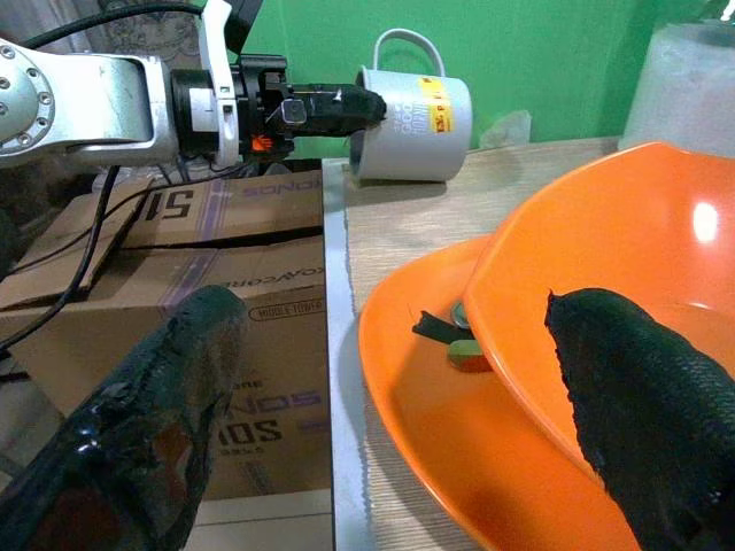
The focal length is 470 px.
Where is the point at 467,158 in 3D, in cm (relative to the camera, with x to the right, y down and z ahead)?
(8.5, -9.4, 39.5)

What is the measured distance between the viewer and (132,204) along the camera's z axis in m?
0.750

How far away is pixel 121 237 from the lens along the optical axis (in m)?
0.701

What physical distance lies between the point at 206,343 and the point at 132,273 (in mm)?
643

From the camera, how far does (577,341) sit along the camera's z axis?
8.8 cm

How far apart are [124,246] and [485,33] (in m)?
0.581

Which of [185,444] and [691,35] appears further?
[691,35]

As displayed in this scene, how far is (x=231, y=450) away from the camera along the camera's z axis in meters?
0.756

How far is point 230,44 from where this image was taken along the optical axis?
11.18 inches

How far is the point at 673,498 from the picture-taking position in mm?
61

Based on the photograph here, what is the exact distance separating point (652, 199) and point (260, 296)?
0.447m

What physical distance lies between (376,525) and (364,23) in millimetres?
339

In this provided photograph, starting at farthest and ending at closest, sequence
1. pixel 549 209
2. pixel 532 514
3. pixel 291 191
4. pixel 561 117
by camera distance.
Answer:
pixel 291 191
pixel 561 117
pixel 549 209
pixel 532 514

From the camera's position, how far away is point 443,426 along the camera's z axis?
7.50 inches

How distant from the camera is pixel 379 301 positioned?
235 millimetres

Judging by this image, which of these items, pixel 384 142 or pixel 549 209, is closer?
pixel 549 209

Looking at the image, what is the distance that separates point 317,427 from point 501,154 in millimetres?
513

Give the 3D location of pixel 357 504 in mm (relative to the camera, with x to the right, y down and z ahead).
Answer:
(-4, 91, 180)

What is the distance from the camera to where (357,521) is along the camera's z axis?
175 mm

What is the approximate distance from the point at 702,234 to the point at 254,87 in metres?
0.239

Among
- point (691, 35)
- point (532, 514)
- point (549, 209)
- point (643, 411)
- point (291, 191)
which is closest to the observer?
point (643, 411)

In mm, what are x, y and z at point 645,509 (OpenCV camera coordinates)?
(41, 35, 69)

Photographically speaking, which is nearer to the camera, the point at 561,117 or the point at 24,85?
the point at 24,85
